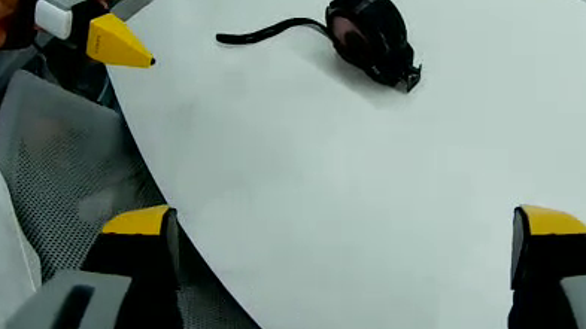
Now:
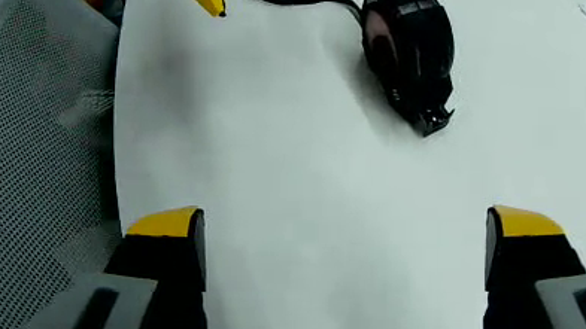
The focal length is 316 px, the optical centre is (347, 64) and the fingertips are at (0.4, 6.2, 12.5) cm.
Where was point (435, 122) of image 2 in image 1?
[412, 78]
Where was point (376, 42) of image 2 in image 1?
[347, 38]
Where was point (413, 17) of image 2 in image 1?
[368, 10]
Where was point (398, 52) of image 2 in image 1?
[368, 38]
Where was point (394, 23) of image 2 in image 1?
[356, 18]
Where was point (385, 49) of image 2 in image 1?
[357, 40]
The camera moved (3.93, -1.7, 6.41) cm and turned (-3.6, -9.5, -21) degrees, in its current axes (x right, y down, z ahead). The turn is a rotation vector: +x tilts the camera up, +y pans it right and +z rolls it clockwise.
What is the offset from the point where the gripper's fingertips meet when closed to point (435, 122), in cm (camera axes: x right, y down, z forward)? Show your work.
Match in image 1: (412, 78)
Lens distortion: small
Corrected for the turn = (412, 78) rotated by (3.6, 9.5, 21) degrees = (461, 92)
Shift in y = 92 - 122 = -30 px
Pixels from centre = 92 - 64 = 28 px
Depth = (focal length * move down - pixels from centre * move ahead) / shift = (316 * (-1.7) - 28 * 6.41) / (-30) = (-537.2 - 179.48) / (-30) = -716.68 / (-30) = 23.9 cm
Right of the camera ~ 6.9 cm
Down from the camera ~ 4.6 cm
From the fingertips = (right, down, depth) - fingertips = (6.9, 4.6, 23.9) - (0.4, 6.2, 12.5) = (6.5, -1.6, 11.4) cm
Is that point where the fingertips would close? no
